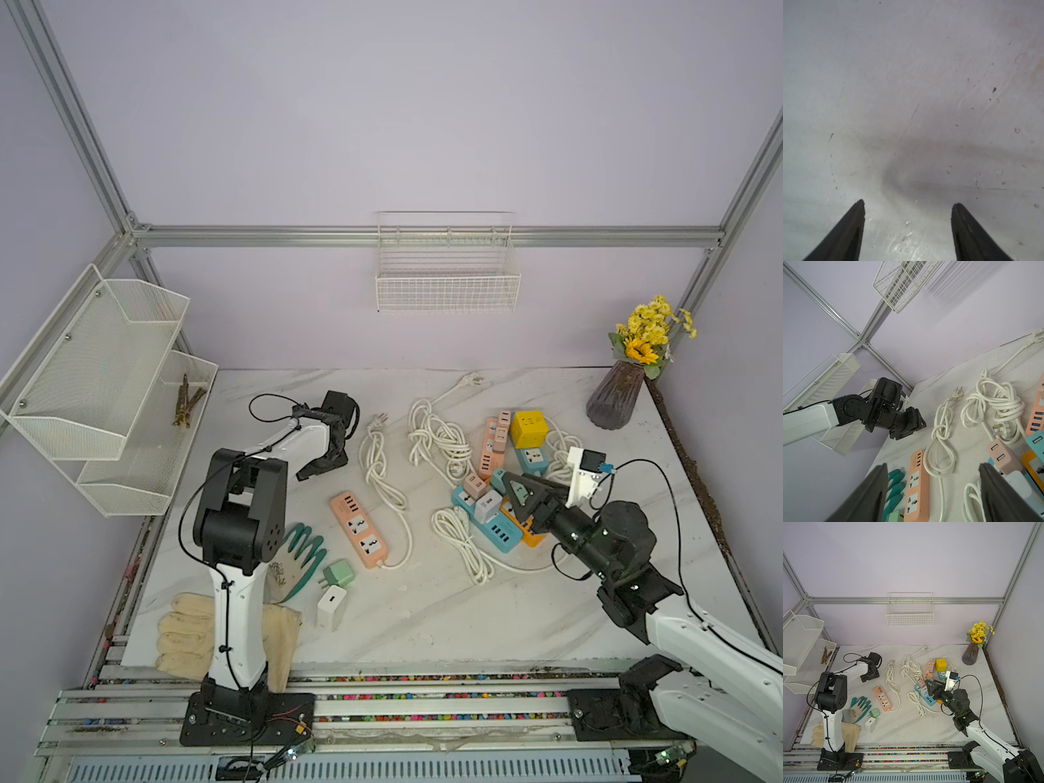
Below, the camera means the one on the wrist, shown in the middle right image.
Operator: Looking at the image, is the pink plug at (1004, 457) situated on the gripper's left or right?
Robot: Looks like right.
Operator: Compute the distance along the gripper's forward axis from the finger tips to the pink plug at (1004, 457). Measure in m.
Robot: 0.087 m forward.
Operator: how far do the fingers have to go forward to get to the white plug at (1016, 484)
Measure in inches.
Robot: 1.9 in.
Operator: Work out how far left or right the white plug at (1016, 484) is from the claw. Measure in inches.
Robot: Roughly 4.0 in right for the white plug at (1016, 484).
